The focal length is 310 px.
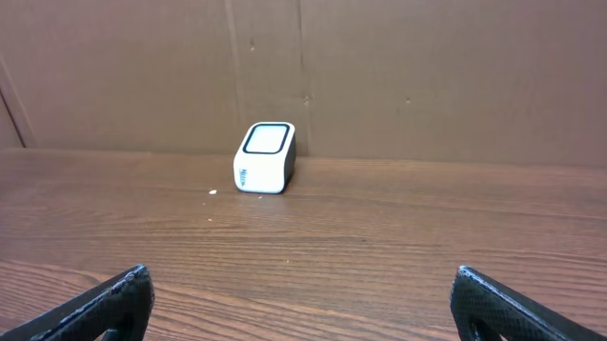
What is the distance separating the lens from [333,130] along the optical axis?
0.638m

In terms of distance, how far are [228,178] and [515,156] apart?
1.775 feet

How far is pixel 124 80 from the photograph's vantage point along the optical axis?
71.2 centimetres

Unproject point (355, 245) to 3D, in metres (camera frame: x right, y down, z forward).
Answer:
(0.067, 0.095, 0.396)

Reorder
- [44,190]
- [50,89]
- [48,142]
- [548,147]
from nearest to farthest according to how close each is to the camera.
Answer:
1. [548,147]
2. [44,190]
3. [50,89]
4. [48,142]

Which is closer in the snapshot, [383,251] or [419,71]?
[383,251]

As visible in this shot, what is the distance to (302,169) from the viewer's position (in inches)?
24.18

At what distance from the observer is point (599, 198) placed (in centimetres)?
45.5

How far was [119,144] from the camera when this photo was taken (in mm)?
795

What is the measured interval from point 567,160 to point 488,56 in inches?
9.49

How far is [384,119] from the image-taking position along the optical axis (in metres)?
0.605

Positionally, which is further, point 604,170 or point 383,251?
point 604,170

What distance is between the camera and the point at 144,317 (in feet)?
0.297

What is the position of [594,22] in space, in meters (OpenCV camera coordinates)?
(0.438, -0.223, 0.467)

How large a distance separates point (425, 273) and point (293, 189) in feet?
0.869

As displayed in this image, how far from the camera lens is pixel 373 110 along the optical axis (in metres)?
0.603

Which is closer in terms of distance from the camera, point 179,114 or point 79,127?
point 179,114

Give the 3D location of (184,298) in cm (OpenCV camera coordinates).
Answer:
(-12.9, 13.9, 33.4)

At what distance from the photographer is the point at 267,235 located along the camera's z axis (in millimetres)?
424

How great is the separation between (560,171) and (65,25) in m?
1.052

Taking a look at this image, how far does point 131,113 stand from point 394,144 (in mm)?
620

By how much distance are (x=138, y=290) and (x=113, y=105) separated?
2.641 feet

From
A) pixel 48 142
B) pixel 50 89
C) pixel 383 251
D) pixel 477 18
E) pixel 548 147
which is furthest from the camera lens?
pixel 48 142
